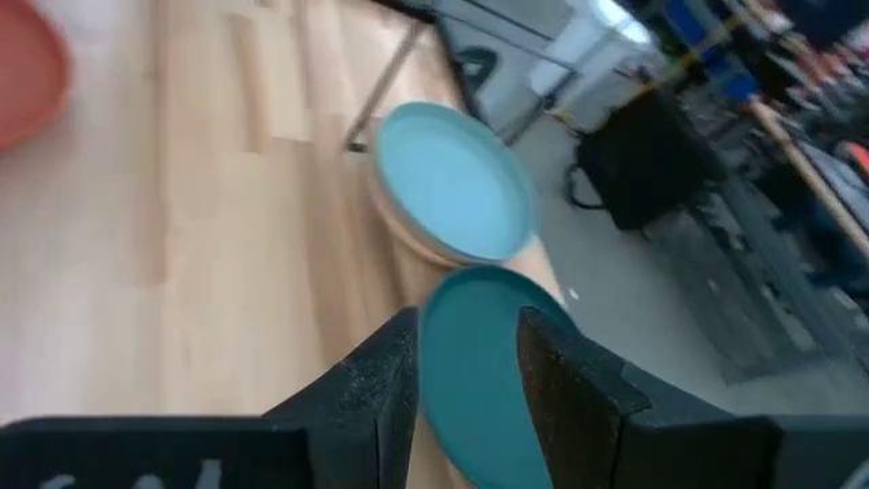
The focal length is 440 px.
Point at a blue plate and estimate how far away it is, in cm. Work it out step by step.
Position in the image: (456, 182)
Edge pixels: (389, 115), (522, 248)
Apparent span = sqrt((522 - 389)**2 + (248 - 115)**2) = 188 px
Real span ~ 18.9 cm
Depth = focal length * real span / apparent span = 440 * 18.9 / 188 = 44.2 cm
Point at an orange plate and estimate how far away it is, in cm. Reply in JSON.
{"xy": [34, 55], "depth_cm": 34.2}
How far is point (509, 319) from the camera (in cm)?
44.3
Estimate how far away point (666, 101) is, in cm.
229.9
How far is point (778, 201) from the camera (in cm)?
258.4
